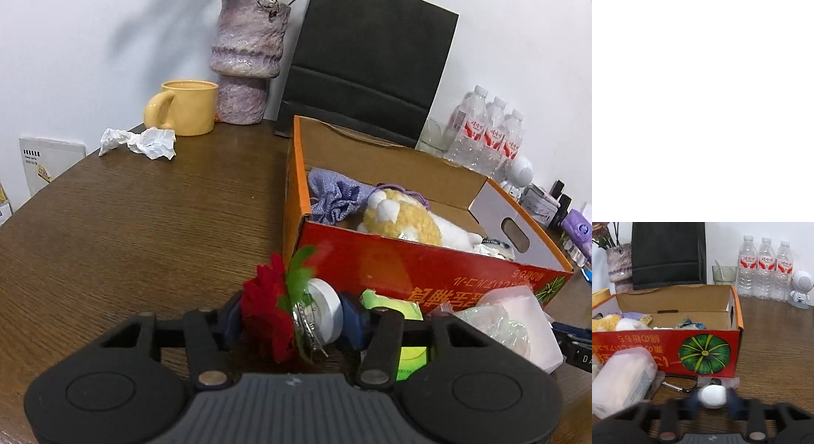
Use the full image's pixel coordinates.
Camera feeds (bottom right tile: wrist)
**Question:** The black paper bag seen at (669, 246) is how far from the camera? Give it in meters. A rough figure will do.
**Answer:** I'd say 0.43 m.

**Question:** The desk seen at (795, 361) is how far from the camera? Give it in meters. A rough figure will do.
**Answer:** I'd say 0.21 m.

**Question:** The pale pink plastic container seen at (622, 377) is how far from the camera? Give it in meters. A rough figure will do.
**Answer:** I'd say 0.13 m.

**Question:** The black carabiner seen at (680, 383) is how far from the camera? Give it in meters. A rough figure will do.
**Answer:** I'd say 0.18 m.

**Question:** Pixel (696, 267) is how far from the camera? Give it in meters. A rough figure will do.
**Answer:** I'd say 0.44 m.

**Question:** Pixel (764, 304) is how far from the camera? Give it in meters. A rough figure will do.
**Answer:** I'd say 0.45 m.

